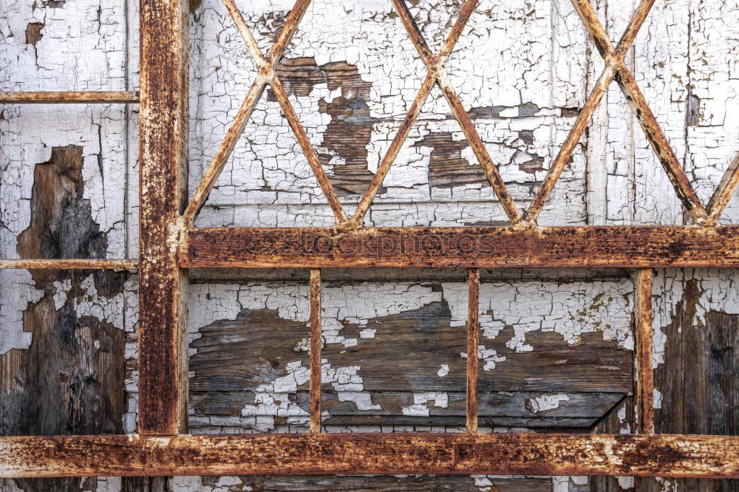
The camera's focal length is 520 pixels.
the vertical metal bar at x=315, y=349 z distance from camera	475 millimeters
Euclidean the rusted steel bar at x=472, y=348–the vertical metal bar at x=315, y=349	144 millimeters
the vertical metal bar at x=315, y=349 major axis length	150 millimeters
